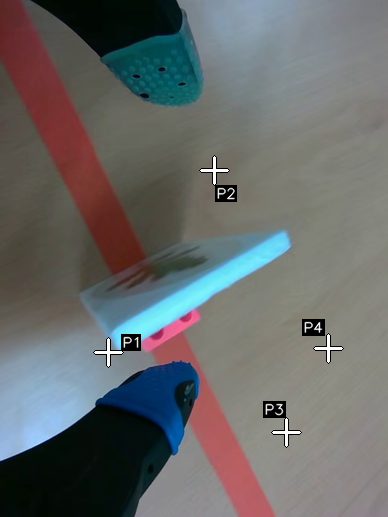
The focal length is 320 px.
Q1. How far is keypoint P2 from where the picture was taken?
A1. 7.4 in.

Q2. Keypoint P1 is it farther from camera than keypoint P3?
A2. Nope.

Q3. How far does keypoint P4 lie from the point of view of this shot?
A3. 8.7 in.

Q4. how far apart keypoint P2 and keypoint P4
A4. 5.8 in.

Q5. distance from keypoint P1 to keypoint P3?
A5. 5.2 in.

